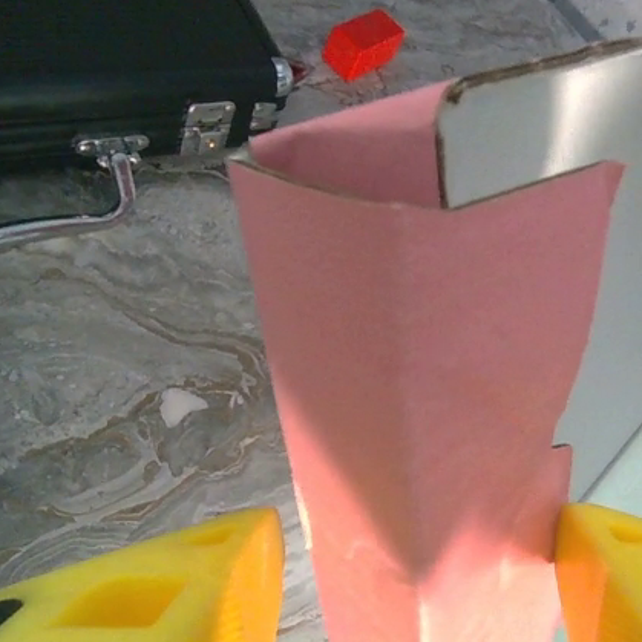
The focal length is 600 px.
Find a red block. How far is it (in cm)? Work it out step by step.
Position in the image: (362, 43)
Endpoints: (352, 20), (375, 68)
Size in the image = sqrt((375 - 352)^2 + (68 - 20)^2) = 53 px
Real size ≈ 3.8 cm
Depth = focal length * real size / size in the image = 600 * 3.8 / 53 = 43.0 cm
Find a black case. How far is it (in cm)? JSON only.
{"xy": [52, 48], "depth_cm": 28.0}
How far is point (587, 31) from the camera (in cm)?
72.8
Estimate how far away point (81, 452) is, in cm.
26.4
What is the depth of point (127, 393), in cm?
28.5
